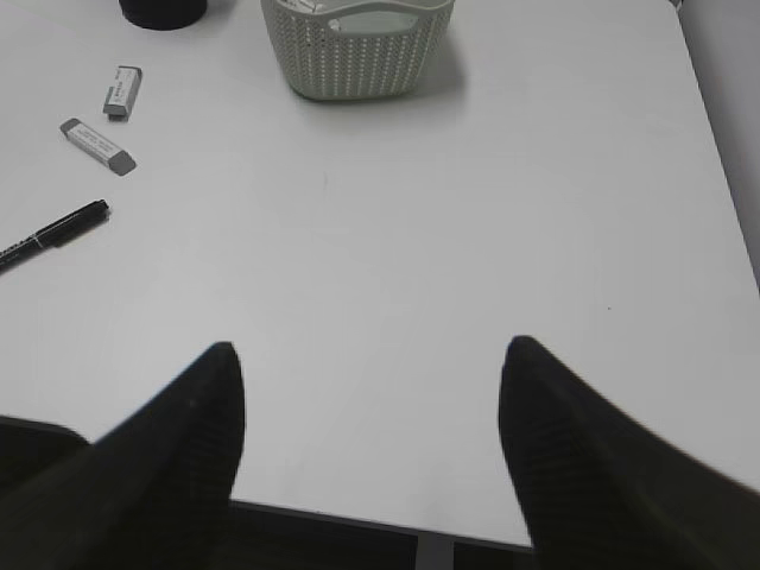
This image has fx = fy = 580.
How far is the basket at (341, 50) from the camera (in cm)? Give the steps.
True span ~ 12.8 cm
Edge pixels: (274, 50), (435, 50)
Span in pixels = 435 - 274 = 161 px
Distance = focal length * true span / span in pixels = 580 * 12.8 / 161 = 46.1 cm
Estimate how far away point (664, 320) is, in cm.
39.8
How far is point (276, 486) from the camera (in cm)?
31.6
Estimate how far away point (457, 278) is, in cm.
40.2
